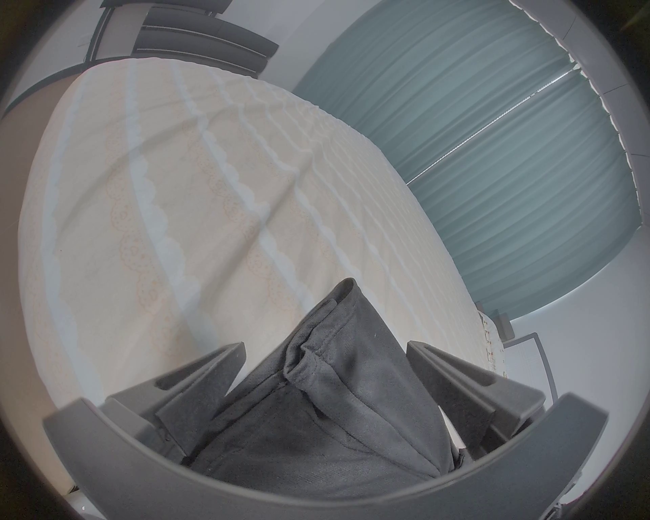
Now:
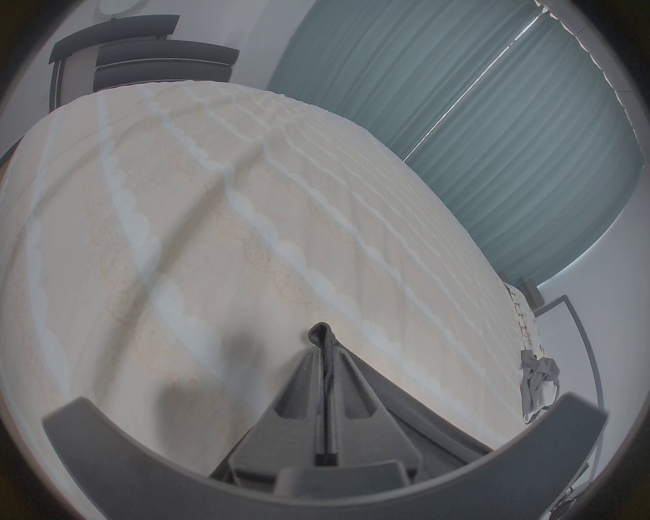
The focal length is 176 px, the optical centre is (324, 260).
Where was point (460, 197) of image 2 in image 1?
[452, 226]
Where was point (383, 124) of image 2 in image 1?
[395, 147]
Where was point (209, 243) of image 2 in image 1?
[287, 216]
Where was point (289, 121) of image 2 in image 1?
[324, 136]
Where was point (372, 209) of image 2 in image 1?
[376, 220]
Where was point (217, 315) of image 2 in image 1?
[293, 256]
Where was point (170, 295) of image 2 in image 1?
[267, 238]
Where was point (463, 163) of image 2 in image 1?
[460, 196]
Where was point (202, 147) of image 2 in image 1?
[273, 148]
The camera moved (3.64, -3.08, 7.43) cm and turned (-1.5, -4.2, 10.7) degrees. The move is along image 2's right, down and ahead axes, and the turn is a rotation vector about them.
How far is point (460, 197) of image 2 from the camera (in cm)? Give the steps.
Match in image 1: (452, 226)
Lens distortion: too large to triangulate
Depth by eye ≈ 112.0 cm
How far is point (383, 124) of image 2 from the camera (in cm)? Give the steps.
Match in image 1: (395, 147)
Lens distortion: too large to triangulate
Depth by eye ≈ 114.8 cm
